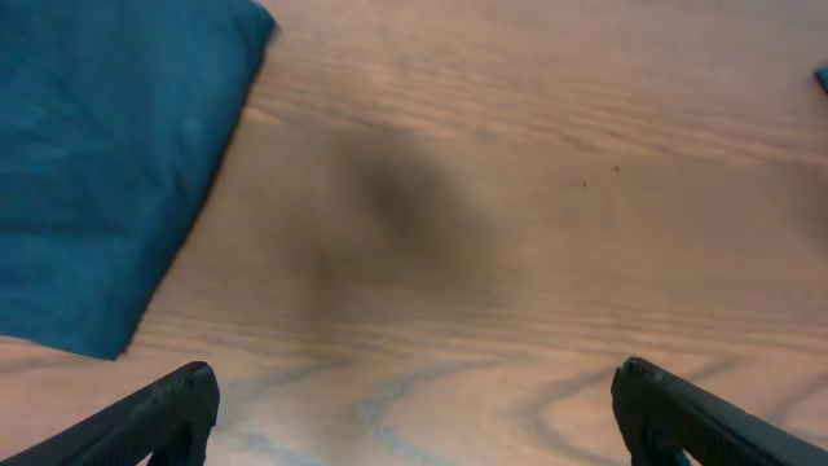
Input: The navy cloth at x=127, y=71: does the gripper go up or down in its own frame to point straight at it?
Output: Up.
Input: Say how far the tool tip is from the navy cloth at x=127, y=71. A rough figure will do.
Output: 31 centimeters.
